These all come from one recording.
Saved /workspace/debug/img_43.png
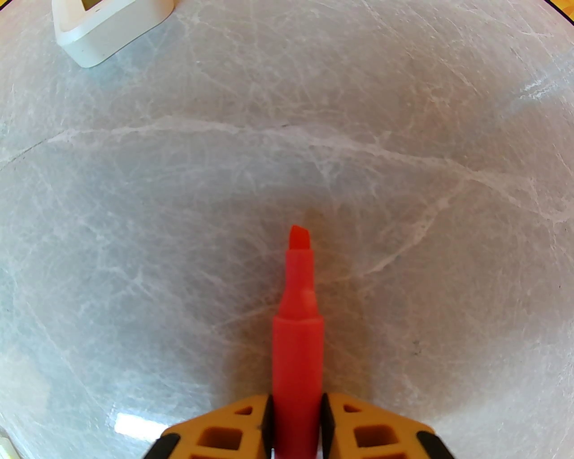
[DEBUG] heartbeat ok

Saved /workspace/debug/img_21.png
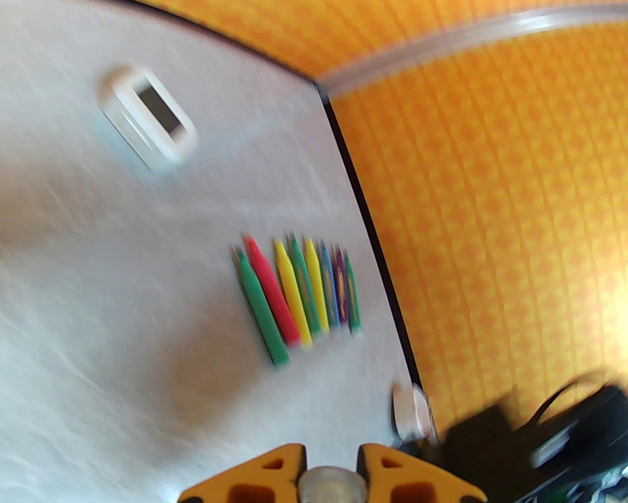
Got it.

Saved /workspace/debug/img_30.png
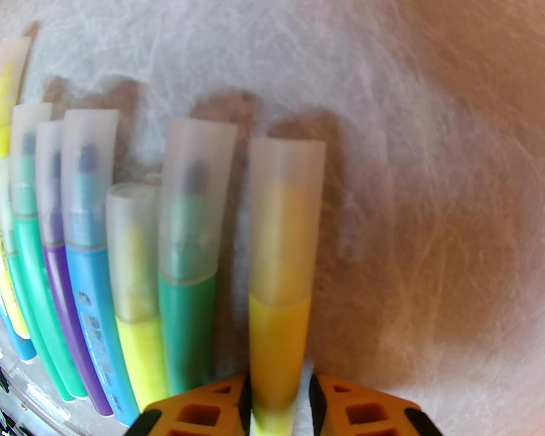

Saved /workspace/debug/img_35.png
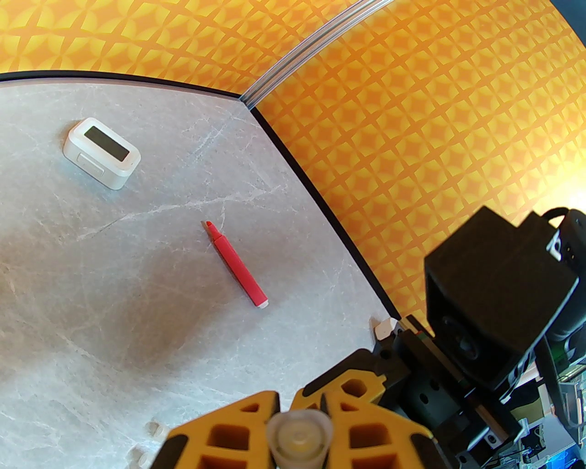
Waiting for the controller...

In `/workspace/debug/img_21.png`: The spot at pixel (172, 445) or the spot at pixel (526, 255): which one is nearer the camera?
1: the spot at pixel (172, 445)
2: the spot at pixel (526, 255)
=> 1: the spot at pixel (172, 445)
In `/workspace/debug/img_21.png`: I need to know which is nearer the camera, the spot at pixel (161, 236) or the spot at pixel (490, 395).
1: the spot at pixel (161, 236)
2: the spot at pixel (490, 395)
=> 1: the spot at pixel (161, 236)
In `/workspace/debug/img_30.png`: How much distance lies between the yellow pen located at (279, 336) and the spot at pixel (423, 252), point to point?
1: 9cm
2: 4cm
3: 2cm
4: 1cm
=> 2: 4cm
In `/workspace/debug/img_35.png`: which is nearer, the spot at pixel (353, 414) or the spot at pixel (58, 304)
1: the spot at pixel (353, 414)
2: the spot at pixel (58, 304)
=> 1: the spot at pixel (353, 414)
